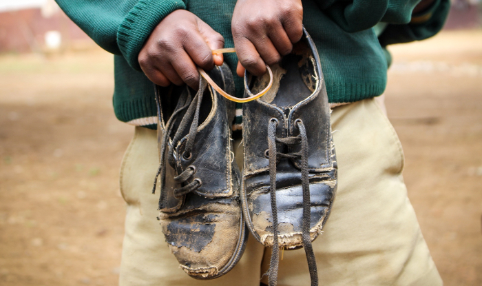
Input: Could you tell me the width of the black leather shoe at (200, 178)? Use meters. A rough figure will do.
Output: Approximately 0.08 m.
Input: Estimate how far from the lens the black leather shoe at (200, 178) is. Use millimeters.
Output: Roughly 585 mm.
